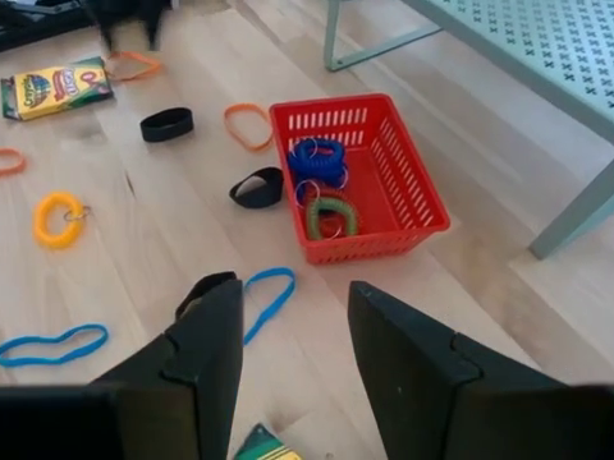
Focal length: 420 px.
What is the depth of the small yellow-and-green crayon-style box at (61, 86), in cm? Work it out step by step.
Physical size ≈ 11.3 cm
Opposite edges: (3, 101), (106, 76)
Apparent size = sqrt((106 - 3)^2 + (101 - 76)^2) = 106 px
Distance = focal length * physical size / apparent size = 420 * 11.3 / 106 = 44.8 cm
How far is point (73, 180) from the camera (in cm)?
39.7
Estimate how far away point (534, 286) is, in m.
0.337
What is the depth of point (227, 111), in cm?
45.1
